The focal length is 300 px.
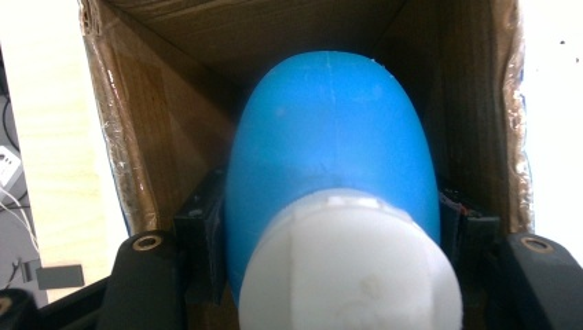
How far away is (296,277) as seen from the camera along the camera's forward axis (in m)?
0.053

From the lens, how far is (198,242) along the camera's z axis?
0.229ft

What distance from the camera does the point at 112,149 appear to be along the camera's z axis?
2.86 inches

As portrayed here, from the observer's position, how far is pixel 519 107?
66 mm

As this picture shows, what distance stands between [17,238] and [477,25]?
1.223 ft

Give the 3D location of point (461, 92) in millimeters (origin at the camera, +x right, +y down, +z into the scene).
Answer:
(49, -21, 84)

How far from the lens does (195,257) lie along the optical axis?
0.071 metres

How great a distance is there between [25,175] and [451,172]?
1.091 ft

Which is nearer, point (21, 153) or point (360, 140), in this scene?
point (360, 140)

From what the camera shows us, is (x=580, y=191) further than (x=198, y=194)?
Yes

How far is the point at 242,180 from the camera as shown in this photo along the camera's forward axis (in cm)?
7.7

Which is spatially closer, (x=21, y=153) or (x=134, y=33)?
(x=134, y=33)

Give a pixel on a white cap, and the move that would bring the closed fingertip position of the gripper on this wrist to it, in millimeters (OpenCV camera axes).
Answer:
(351, 268), offset (0, 12, -60)

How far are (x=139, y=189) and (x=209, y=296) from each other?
3.3cm

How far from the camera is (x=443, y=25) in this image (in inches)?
3.47

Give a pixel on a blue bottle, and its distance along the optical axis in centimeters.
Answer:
(330, 138), 7.2 centimeters

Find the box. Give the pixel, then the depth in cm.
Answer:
(143, 124), 8.2 cm

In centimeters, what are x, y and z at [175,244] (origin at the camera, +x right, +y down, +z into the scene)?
(-2.6, 1.8, 6.8)

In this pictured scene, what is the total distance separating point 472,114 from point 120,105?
0.303 ft

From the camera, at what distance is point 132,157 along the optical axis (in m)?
0.076
